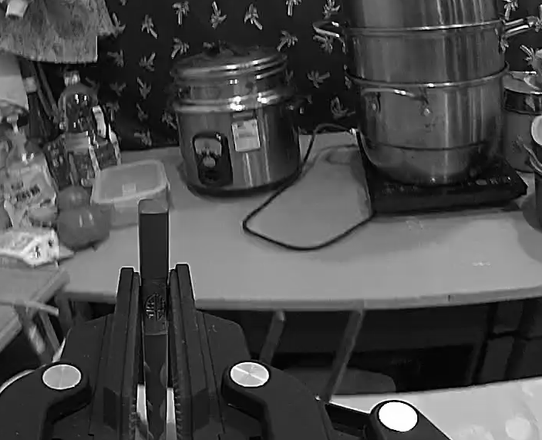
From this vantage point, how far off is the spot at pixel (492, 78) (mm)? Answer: 689mm.
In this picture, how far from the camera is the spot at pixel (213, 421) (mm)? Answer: Close to 73mm.
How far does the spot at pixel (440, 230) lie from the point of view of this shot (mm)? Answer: Roughly 735mm from the viewpoint.
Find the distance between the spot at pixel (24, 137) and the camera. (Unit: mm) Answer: Maybe 849mm.
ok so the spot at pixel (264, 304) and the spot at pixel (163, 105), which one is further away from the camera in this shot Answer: My answer is the spot at pixel (163, 105).
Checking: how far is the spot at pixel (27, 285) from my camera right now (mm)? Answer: Somewhere near 657mm.
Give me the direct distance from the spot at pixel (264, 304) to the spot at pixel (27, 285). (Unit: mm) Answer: roughly 359mm
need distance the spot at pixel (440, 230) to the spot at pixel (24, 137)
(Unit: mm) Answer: That's roughly 790mm.
